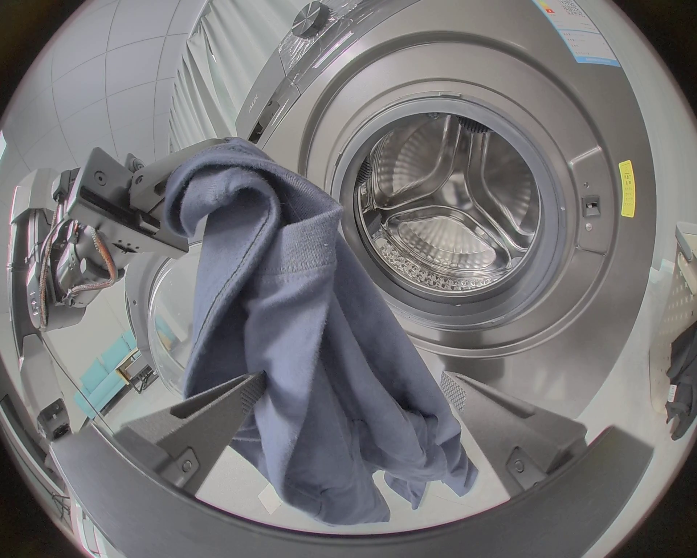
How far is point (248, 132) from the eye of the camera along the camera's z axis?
11.22 inches

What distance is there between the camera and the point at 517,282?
0.718 ft

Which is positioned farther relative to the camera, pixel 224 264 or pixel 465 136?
pixel 465 136

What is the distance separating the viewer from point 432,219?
495 millimetres

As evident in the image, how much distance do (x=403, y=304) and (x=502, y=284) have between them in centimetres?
17.1

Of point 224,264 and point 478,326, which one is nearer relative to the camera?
point 224,264

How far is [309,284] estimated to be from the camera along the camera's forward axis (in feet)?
0.273

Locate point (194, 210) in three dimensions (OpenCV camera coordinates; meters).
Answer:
(-0.075, -0.032, 0.072)

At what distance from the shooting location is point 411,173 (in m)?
0.454

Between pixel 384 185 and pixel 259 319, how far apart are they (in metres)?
0.544

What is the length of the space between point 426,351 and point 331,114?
430 mm

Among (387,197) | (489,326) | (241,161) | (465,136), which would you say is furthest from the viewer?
(387,197)

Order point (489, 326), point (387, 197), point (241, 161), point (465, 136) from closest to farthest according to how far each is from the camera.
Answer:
point (241, 161) → point (489, 326) → point (465, 136) → point (387, 197)

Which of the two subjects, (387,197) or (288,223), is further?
(387,197)

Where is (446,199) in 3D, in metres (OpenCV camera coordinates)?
(0.252, -0.203, 0.434)

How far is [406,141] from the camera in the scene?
1.348ft

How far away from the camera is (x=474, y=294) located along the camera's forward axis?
0.961ft

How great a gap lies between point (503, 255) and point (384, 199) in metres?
0.375

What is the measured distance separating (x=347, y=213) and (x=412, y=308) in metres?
0.201

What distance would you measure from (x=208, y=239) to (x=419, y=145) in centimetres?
50.9

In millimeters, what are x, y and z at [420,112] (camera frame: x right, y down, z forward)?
(74, -173, 151)

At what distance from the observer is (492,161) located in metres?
0.318

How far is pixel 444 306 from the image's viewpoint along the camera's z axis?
31.4cm
